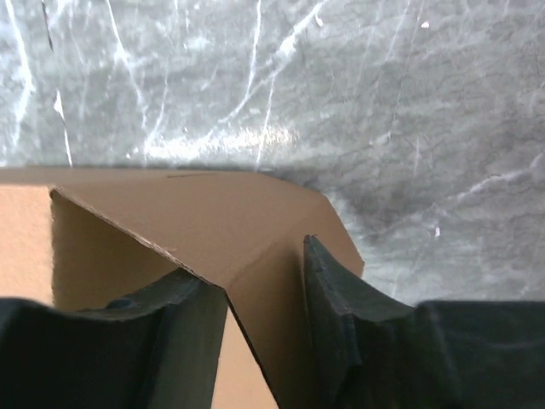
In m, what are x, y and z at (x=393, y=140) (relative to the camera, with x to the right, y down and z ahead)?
(0.088, -0.048, 0.256)

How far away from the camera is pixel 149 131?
306 mm

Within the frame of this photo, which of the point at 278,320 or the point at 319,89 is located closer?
the point at 278,320

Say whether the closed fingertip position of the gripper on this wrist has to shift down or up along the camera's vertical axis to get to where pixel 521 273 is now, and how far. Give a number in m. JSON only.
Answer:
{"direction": "down", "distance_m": 0.035}

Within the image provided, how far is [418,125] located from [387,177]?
44mm

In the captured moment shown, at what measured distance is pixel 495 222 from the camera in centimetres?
24.8

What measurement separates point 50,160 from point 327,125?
0.283 metres

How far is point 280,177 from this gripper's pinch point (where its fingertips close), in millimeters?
140

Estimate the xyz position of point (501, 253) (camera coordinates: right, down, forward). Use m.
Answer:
(0.168, 0.038, 0.250)

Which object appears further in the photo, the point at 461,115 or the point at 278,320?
the point at 461,115

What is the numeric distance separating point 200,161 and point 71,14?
0.185m

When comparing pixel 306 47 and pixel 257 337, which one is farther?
pixel 306 47

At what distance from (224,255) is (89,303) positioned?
0.187 ft

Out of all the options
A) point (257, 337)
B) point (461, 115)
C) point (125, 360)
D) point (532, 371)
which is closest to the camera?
point (532, 371)

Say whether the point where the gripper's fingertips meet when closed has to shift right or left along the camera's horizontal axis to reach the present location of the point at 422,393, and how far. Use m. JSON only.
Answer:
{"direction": "right", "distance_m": 0.019}

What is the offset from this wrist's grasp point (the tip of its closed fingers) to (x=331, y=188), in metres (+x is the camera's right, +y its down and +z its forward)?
(0.048, -0.030, 0.125)

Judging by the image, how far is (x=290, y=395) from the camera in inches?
4.37

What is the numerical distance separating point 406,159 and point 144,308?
231mm

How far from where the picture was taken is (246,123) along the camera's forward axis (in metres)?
0.283

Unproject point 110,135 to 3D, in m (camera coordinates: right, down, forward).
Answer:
(-0.161, -0.065, 0.317)

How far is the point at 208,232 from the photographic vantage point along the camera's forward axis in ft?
0.424

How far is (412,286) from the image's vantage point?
270 millimetres

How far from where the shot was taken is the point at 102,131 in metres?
0.319

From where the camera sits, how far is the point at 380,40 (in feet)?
0.811

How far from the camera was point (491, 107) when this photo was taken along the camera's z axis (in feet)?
0.776

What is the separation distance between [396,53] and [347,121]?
0.060 metres

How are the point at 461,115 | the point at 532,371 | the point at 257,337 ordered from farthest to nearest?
the point at 461,115 → the point at 257,337 → the point at 532,371
